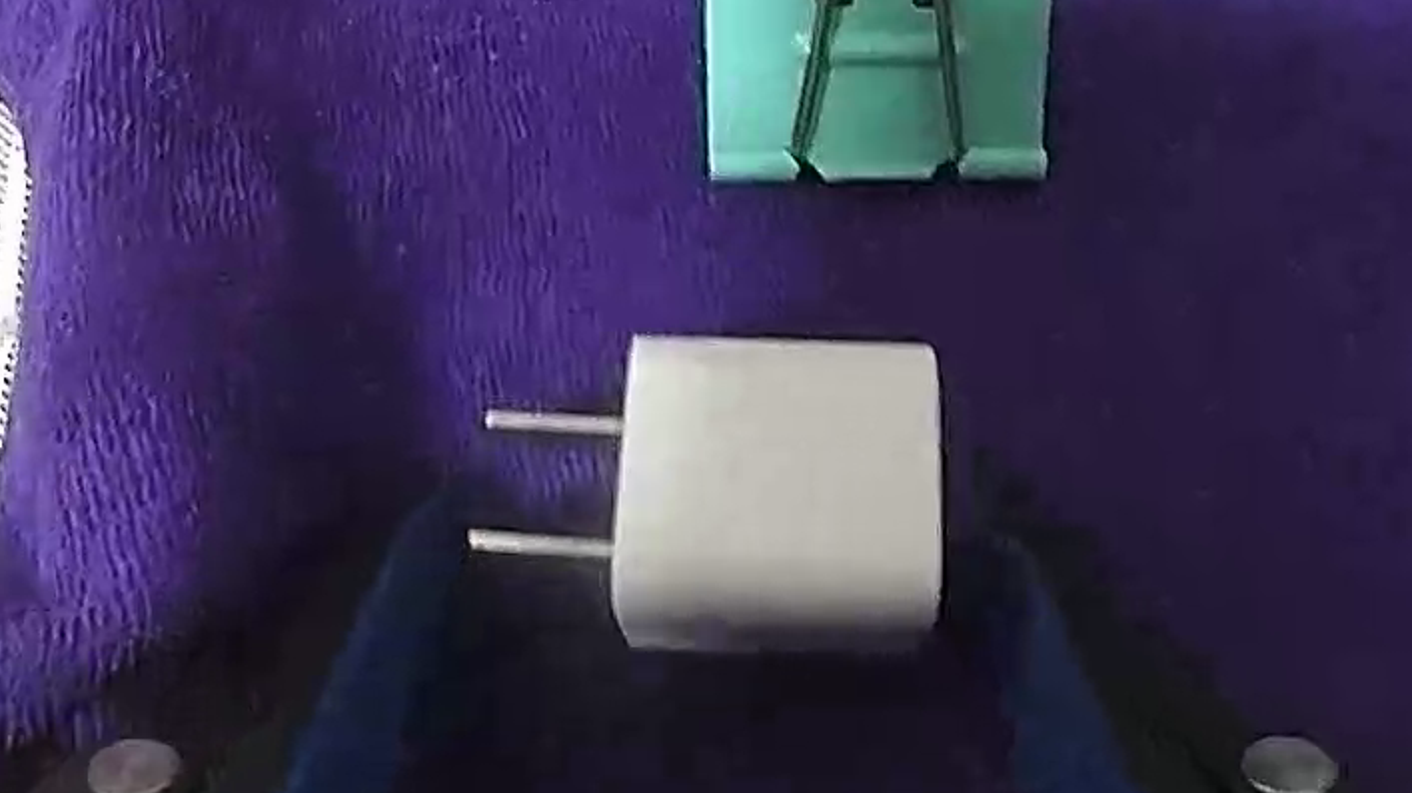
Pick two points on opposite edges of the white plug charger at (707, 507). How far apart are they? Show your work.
True size ≈ 2.8 cm
Edge pixels: (707, 338), (707, 654)
Size in the image = 654 − 338 = 316 px
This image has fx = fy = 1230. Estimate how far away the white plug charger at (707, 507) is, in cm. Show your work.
Depth = focal length × true size ÷ size in the image = 1230 × 2.8 ÷ 316 = 10.9 cm
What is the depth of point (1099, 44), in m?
0.158
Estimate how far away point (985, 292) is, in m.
0.139
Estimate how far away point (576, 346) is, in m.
0.136
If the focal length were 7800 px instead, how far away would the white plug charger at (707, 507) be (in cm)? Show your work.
Depth = focal length × true size ÷ size in the image = 7800 × 2.8 ÷ 316 = 69.1 cm
